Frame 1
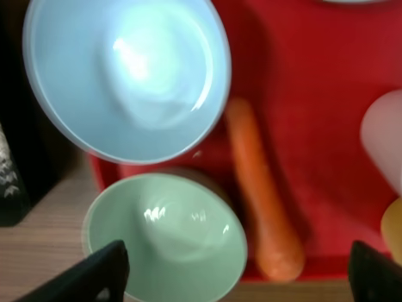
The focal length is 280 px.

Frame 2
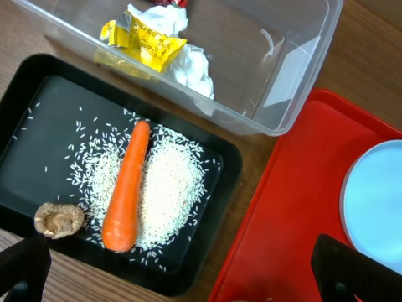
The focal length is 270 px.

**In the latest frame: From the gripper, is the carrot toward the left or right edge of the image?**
left

